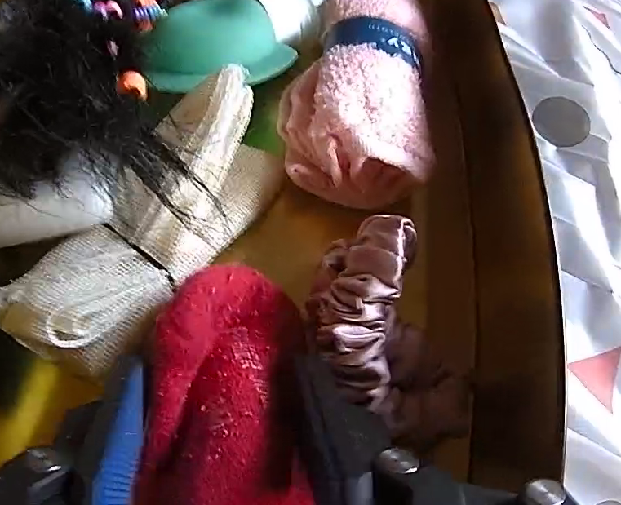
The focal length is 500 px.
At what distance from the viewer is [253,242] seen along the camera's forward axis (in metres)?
0.168

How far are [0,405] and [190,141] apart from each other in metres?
0.104

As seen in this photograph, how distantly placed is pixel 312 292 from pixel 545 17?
0.879 feet

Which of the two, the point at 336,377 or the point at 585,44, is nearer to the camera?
the point at 336,377

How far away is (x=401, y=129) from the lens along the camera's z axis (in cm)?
15.7

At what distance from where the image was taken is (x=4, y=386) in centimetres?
13.5

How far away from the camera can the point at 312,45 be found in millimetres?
198

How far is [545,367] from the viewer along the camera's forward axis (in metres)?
0.105

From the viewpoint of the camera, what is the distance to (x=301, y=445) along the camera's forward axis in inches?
3.98

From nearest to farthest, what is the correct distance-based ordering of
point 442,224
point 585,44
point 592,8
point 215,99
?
point 215,99 < point 442,224 < point 585,44 < point 592,8

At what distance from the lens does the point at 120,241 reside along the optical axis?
0.449 feet

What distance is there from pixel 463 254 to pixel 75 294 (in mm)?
128

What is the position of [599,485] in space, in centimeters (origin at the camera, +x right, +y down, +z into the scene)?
(10.0, 7.7, 13.5)

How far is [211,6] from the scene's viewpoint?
0.185 m

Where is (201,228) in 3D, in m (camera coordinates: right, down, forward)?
(-0.030, -0.006, 0.134)

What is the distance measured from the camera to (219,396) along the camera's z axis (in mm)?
111

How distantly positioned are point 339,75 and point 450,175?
62 millimetres

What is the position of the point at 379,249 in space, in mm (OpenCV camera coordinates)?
(19, -1, 135)

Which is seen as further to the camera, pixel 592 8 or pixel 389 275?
pixel 592 8

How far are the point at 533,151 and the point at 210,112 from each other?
0.095 meters

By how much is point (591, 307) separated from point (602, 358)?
0.020 meters

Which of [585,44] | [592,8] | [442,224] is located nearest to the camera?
[442,224]

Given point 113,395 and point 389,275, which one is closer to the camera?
point 113,395
